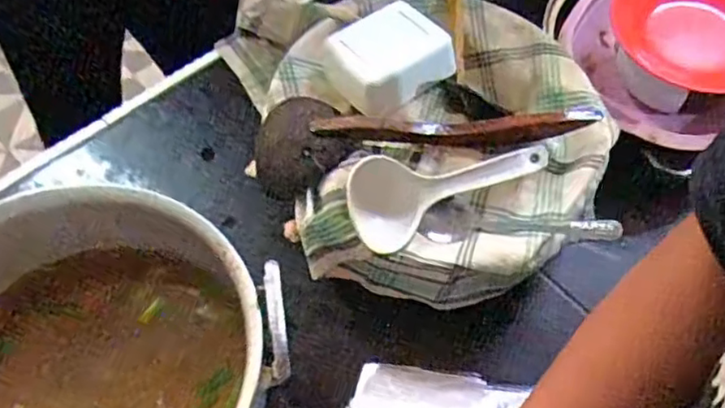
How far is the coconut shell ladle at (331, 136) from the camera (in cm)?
55.1
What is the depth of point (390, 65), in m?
0.573
